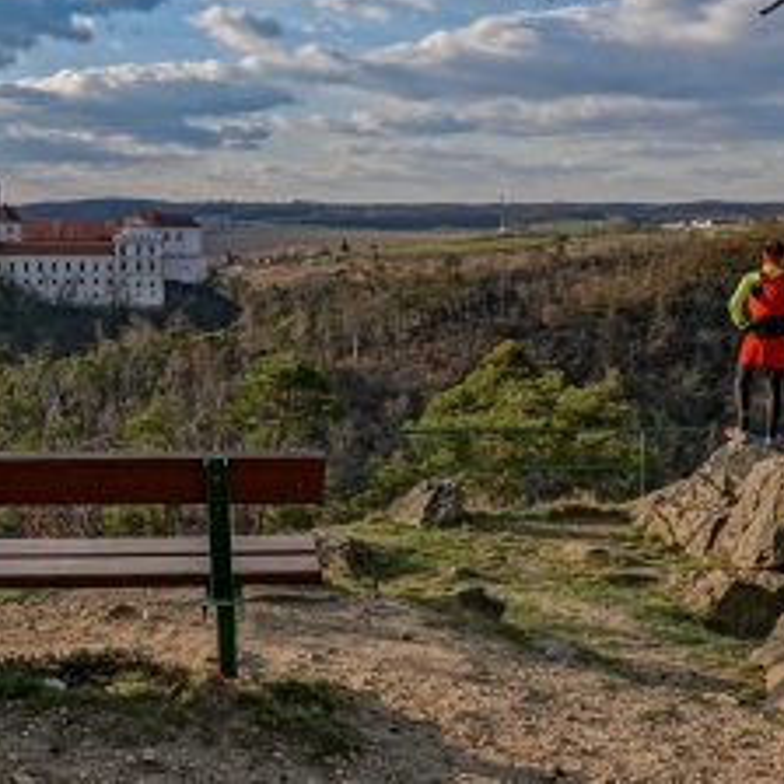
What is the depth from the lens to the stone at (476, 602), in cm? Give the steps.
Opposite edges: (454, 591), (505, 610)
Real size across the line of sight ~ 30.9 cm
Apparent size = sqrt((505 - 454)**2 + (610 - 591)**2) = 54 px
Focal length ~ 1380 px
Depth = focal length * real size / apparent size = 1380 * 30.9 / 54 = 789.7 cm
